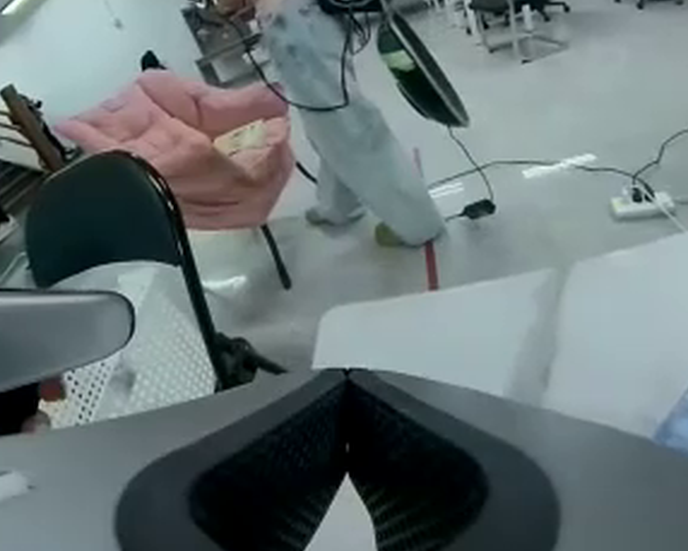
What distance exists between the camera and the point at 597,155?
1.208m

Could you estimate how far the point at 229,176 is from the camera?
3.627ft

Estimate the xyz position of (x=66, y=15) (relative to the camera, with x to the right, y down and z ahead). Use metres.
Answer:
(-3.687, -3.134, 3.244)

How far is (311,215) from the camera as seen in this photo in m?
1.598

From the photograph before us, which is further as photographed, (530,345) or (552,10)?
(552,10)

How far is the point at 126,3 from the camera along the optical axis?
10.398 feet

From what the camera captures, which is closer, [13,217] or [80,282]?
[80,282]

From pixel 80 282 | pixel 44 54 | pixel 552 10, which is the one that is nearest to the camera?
pixel 80 282

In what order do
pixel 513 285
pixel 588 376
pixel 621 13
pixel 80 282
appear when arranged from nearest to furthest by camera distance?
pixel 588 376 → pixel 513 285 → pixel 80 282 → pixel 621 13

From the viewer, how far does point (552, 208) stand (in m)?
1.140

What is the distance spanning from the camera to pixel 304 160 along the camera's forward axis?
2.105 m

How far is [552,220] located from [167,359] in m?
1.158

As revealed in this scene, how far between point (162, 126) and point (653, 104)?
225.6cm

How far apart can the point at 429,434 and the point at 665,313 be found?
0.484 metres

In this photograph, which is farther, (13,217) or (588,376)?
(13,217)

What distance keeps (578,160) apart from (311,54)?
111.0cm

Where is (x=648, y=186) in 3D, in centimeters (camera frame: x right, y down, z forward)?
(97.9, -23.7, 93.9)

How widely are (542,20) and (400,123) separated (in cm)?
208.2

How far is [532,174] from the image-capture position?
1.291 m

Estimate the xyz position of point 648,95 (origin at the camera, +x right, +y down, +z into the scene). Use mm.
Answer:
(1516, -807, 1320)

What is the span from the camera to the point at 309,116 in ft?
3.175

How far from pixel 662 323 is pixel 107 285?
79.8 cm

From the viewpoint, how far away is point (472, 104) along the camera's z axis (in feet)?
6.065
